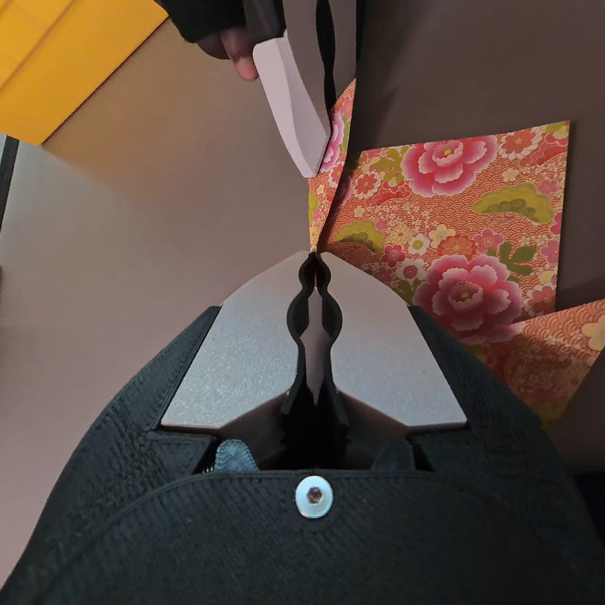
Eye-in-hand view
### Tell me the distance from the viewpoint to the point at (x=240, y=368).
The distance from the camera to the point at (x=240, y=368) is 7.8 cm.

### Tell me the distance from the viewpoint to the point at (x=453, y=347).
The distance from the camera to the point at (x=453, y=347) is 8.0 cm.

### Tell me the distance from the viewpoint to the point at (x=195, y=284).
The distance from the camera to the point at (x=195, y=284) is 18.9 cm.

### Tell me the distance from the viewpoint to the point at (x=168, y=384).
The distance from the camera to the point at (x=168, y=384) is 7.5 cm.

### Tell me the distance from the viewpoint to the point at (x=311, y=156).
The distance from the camera to the point at (x=311, y=156) is 13.7 cm.

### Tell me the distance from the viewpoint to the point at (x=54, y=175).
The distance from the camera to the point at (x=54, y=175) is 32.6 cm.

